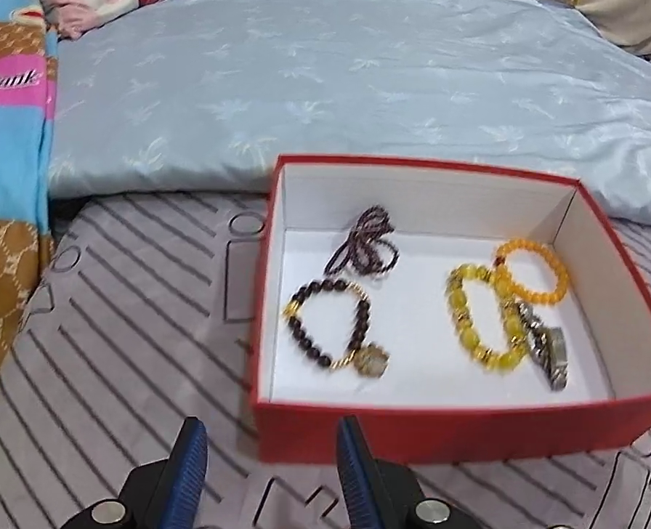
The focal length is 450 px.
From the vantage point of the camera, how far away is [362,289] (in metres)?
0.292

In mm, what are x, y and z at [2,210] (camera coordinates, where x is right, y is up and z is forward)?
(-264, 52, 299)

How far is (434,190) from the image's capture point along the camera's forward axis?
12.14 inches

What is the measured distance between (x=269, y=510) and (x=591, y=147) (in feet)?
1.490

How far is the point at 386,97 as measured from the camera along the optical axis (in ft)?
1.407

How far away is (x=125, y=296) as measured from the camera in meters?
0.276

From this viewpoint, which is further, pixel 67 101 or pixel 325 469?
pixel 67 101

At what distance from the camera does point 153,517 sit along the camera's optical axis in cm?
7.0

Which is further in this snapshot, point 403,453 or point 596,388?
point 596,388

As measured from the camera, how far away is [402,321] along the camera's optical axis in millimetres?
275

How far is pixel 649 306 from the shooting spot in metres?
0.216

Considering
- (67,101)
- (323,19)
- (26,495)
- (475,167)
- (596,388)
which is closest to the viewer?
(26,495)

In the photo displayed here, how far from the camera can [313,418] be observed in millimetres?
167

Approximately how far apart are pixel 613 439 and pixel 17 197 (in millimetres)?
459

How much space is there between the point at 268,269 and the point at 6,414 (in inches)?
7.09

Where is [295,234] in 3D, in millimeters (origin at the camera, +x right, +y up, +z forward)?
(-22, 22, 328)

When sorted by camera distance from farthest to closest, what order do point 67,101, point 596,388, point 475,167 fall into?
point 67,101, point 475,167, point 596,388

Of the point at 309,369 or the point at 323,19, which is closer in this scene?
the point at 309,369

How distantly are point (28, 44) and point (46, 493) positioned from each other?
52.8 centimetres

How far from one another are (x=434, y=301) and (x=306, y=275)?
0.087 meters

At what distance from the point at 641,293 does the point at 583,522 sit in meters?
0.137

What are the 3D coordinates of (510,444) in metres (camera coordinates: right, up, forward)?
(0.093, -0.084, 0.192)

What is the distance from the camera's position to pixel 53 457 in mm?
191
